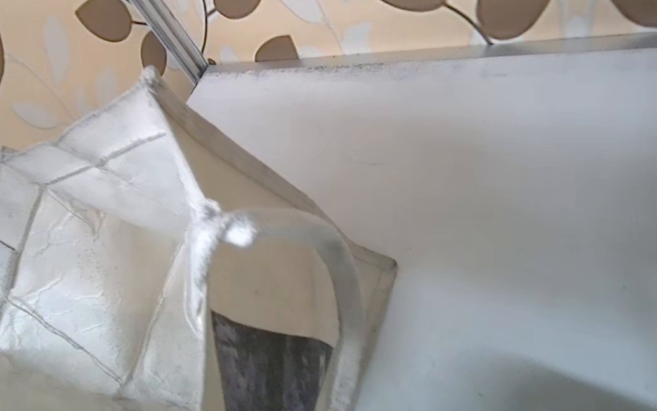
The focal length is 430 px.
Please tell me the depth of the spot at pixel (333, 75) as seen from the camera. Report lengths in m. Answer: Roughly 0.617 m from the viewpoint.
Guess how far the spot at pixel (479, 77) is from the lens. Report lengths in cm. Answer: Depth: 51.5 cm.
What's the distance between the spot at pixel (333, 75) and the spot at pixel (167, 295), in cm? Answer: It's about 38.4 cm.
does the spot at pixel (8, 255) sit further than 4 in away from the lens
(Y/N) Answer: Y
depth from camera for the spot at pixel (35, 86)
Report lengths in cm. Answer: About 58.3 cm from the camera.
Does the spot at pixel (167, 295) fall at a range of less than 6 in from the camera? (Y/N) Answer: N
